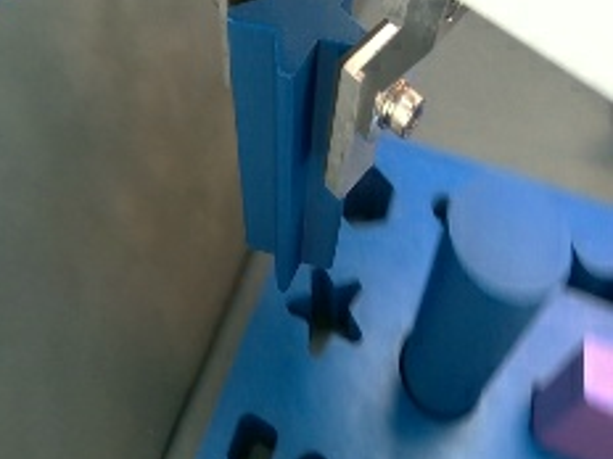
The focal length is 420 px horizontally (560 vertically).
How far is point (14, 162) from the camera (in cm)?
22.8
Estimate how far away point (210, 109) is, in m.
0.316
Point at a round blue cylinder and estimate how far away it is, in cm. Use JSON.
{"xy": [503, 251], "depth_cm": 14.0}
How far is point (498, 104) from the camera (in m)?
0.376
